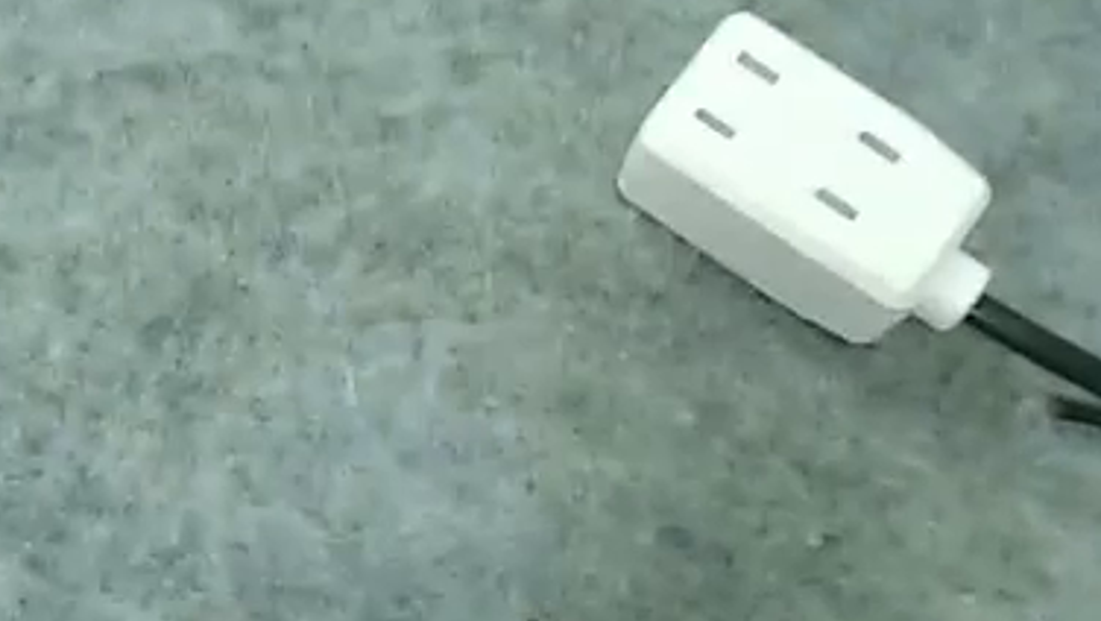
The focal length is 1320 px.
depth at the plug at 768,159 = 197mm
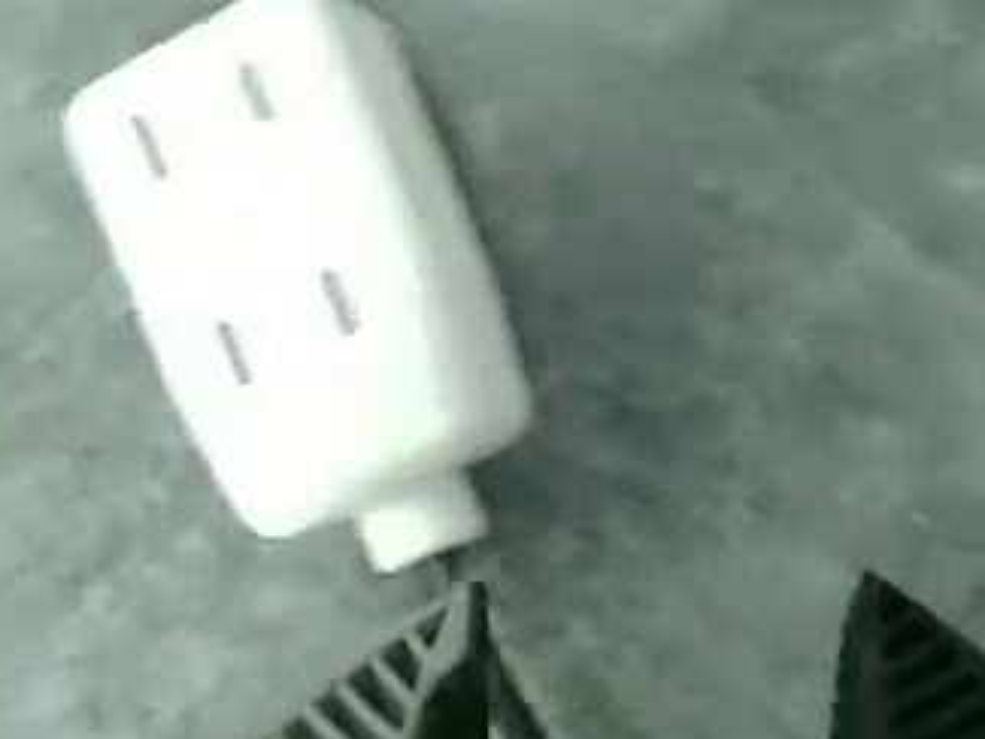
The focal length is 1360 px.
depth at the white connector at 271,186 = 134mm
